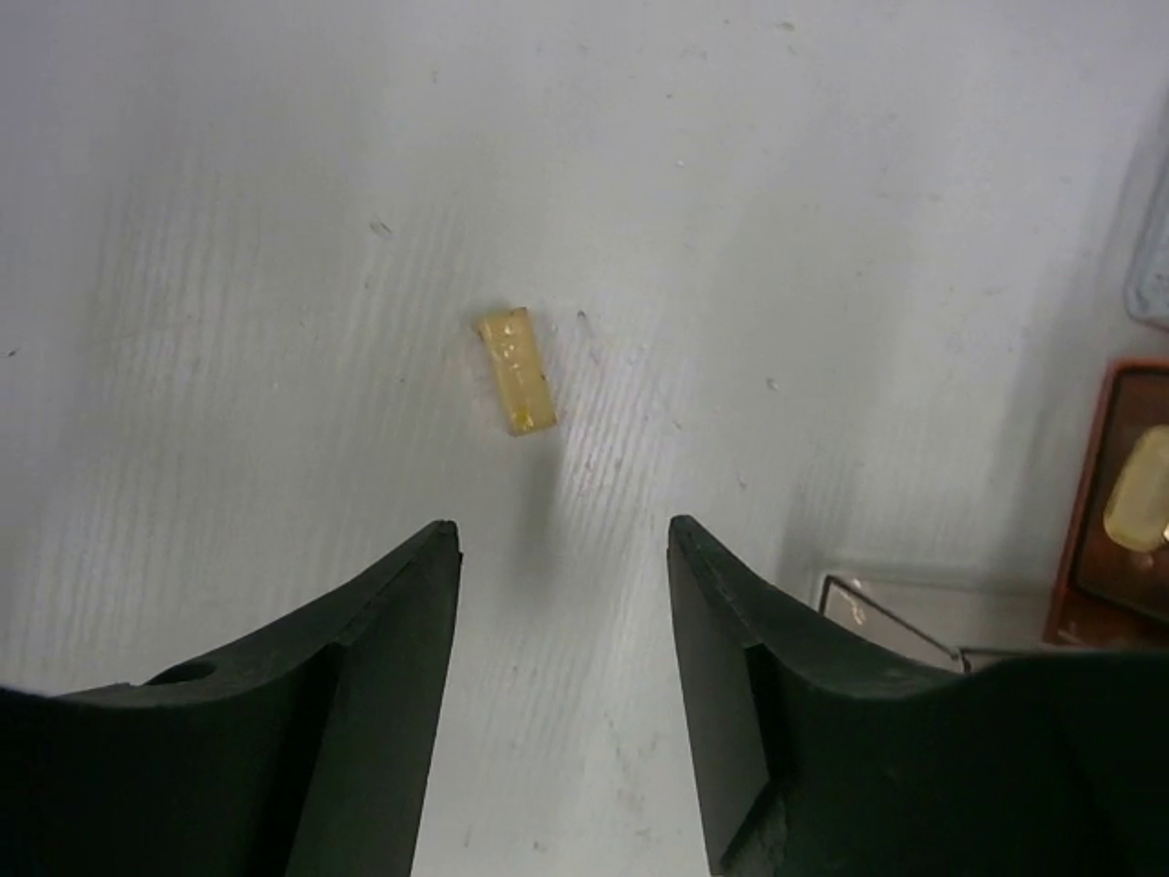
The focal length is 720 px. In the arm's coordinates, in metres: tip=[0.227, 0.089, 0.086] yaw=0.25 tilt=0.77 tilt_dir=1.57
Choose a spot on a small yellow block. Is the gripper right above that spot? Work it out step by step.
Small yellow block: pixel (508, 337)
Spot straight below the gripper: (517, 481)
Error right in the image ≈ -0.004 m
Error up in the image ≈ 0.042 m
Image right, in the arm's axes = (cos(yaw), sin(yaw)) = (cos(0.25), sin(0.25)) = (0.969, 0.247)
Image up, in the arm's axes = (-sin(yaw), cos(yaw)) = (-0.247, 0.969)
Move = error right * image right + error up * image up = -0.004 * (0.969, 0.247) + 0.042 * (-0.247, 0.969) = (-0.014, 0.040) m
Target = tip + move = (0.227, 0.089) + (-0.014, 0.040) = (0.213, 0.129) m
Length of the move = sqrt((-0.014)^2 + 0.040^2) = 0.042 m
Lined up (within 0.02 m)? 0.042 >= 0.02, so no
